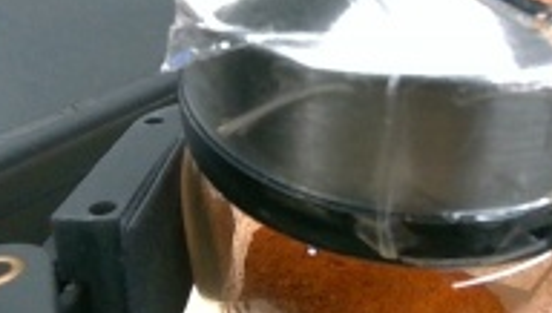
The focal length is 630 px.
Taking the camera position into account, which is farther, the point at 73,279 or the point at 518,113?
the point at 73,279

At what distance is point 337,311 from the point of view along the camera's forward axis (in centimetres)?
7.0

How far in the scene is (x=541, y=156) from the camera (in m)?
0.059

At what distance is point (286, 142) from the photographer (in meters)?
0.064

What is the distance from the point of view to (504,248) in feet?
0.210

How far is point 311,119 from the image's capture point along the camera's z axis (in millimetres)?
61

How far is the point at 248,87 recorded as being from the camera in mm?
63

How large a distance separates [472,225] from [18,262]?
50 mm

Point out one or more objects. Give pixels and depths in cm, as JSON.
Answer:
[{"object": "lid", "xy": [424, 41], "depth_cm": 5.9}]

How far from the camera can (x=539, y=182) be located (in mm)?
61

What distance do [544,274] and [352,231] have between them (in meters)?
0.023

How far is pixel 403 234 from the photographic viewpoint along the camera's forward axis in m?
0.063

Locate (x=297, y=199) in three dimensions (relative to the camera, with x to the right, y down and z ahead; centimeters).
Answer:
(0.2, 0.4, 6.6)

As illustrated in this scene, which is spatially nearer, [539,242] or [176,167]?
[539,242]

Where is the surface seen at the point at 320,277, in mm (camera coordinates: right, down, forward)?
(5, 13, 69)

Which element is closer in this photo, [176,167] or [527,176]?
[527,176]
